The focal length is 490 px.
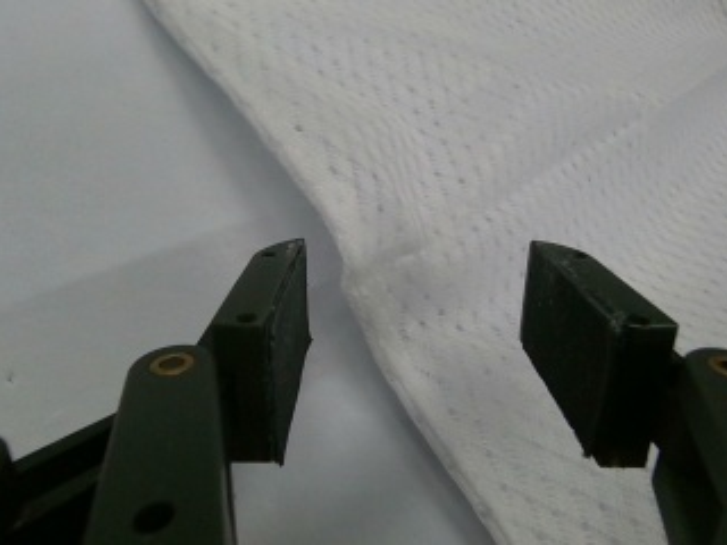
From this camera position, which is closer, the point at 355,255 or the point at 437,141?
the point at 355,255

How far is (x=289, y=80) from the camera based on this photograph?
14.7 centimetres

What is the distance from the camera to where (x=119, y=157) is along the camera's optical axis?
0.13 metres

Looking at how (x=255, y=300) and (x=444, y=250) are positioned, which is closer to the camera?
(x=255, y=300)

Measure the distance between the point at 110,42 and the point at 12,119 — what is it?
0.04 meters

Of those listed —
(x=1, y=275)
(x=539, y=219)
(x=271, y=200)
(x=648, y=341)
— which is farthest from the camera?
(x=539, y=219)

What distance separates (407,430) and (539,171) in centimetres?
10.2

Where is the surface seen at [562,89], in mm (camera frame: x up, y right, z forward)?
(71, 77, 189)

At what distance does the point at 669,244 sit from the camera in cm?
18.2

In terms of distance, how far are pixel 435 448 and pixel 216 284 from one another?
2.74 inches

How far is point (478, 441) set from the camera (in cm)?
13.0

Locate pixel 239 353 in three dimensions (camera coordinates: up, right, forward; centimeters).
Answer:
(-1.2, -1.8, 7.3)

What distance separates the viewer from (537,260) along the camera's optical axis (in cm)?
9.6

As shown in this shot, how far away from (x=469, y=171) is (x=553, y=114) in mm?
50

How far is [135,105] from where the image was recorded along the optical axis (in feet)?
0.44

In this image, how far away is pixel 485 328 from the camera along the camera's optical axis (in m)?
0.14

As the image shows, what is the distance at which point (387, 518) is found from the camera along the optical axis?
118 mm

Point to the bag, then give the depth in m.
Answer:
(594,191), 0.179 m
